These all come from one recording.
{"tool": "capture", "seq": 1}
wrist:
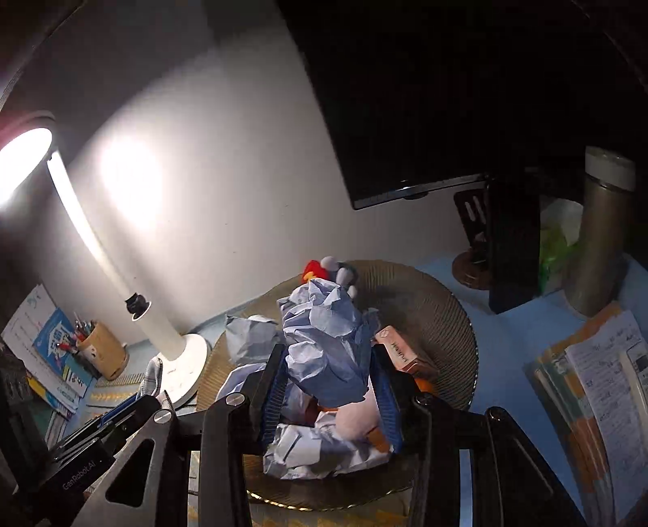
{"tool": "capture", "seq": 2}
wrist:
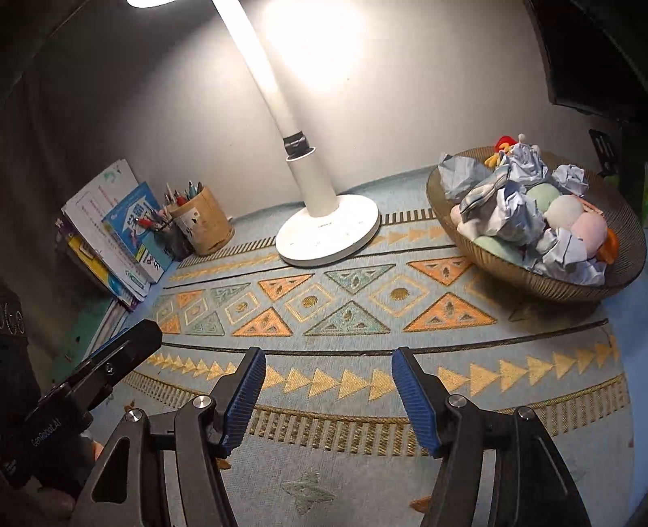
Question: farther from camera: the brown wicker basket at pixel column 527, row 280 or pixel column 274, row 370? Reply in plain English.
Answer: Looks like pixel column 274, row 370.

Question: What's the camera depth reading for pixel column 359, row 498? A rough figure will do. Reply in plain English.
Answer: 0.13 m.

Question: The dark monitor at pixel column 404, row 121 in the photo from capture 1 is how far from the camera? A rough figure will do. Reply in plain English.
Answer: It's about 0.16 m away.

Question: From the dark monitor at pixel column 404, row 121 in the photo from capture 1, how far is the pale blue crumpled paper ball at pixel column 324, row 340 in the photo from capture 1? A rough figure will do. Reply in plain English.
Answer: 0.18 m or so.

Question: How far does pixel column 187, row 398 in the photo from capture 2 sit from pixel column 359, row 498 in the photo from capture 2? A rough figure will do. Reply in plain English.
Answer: approx 0.22 m

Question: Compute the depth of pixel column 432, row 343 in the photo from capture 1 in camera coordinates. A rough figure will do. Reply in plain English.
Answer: About 0.22 m.

